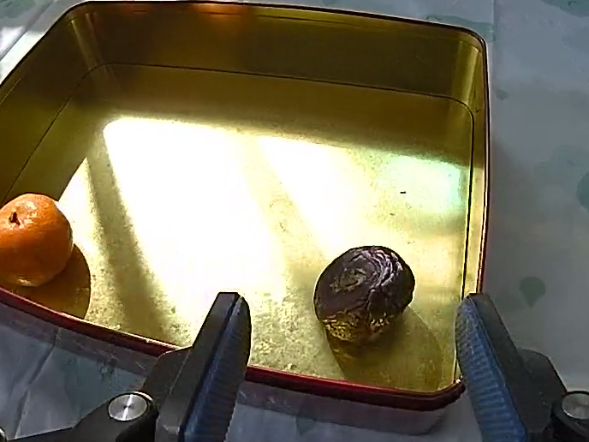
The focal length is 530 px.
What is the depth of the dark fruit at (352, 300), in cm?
19.2
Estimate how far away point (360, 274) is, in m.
0.190
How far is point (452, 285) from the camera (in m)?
0.214
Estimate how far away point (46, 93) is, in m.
0.262
